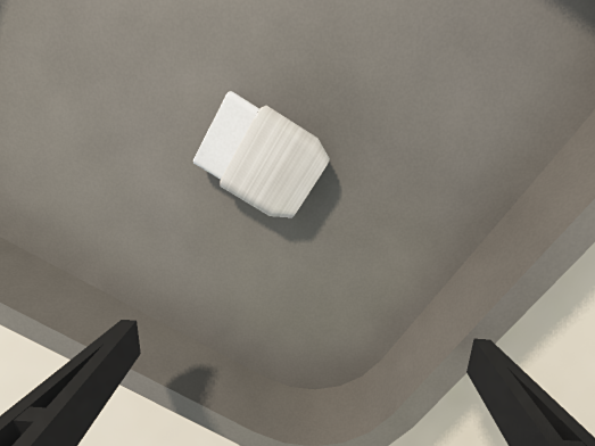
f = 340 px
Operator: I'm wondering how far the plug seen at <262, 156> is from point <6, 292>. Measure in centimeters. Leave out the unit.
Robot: 8.9
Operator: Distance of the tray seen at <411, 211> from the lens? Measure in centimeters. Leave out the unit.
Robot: 10.7
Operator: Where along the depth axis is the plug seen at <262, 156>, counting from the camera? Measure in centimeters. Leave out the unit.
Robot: 9.5
